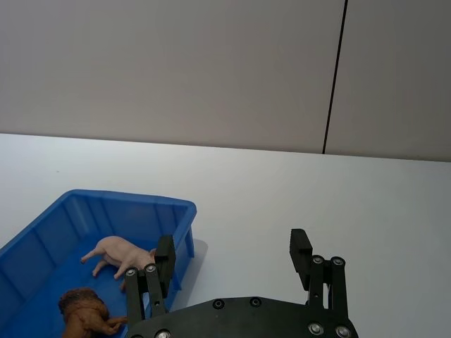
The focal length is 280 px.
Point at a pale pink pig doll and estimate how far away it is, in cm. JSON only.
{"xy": [121, 253], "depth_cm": 31.7}
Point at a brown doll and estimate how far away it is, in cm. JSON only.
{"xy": [85, 313], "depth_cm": 25.4}
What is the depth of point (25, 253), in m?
0.297
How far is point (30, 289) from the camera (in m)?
0.306
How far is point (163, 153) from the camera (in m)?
0.575
